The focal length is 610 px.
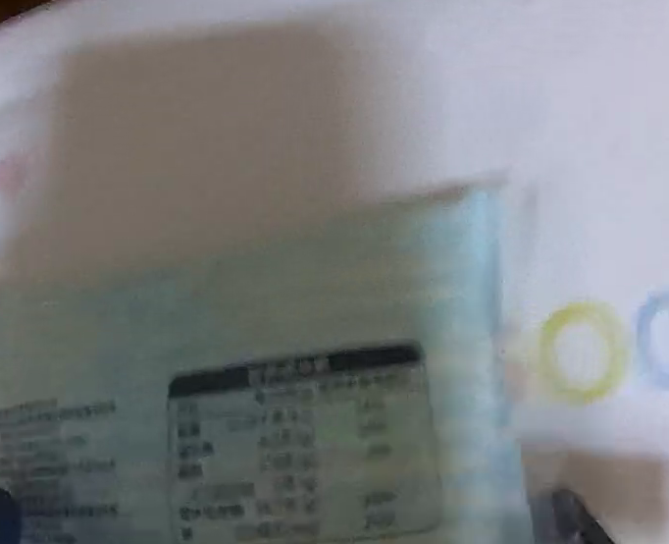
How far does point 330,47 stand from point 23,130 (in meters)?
0.09

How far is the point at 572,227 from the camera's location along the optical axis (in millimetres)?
120

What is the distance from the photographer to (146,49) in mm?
145

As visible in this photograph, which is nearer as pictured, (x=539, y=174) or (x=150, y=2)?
(x=539, y=174)

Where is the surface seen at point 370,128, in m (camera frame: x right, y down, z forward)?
(0.008, -0.032, 0.131)

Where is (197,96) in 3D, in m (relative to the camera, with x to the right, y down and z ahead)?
(-0.033, -0.043, 0.140)

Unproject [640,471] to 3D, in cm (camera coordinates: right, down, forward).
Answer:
(6.5, 4.0, 10.9)

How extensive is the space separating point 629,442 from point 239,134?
109mm

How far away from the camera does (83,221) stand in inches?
5.51

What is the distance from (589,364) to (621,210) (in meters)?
0.03

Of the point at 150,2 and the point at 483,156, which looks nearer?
the point at 483,156

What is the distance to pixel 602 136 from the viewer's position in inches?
4.78

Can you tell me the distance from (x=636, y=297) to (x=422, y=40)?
0.243 feet

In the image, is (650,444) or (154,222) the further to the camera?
(154,222)

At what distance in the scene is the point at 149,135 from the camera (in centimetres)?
14.1

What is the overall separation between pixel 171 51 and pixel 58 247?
0.191ft

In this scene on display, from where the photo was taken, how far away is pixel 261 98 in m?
0.14

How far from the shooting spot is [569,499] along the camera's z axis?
0.347ft

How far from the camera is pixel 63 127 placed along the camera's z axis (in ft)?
0.48

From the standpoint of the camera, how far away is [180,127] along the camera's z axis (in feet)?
0.46

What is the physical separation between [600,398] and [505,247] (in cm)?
3.7
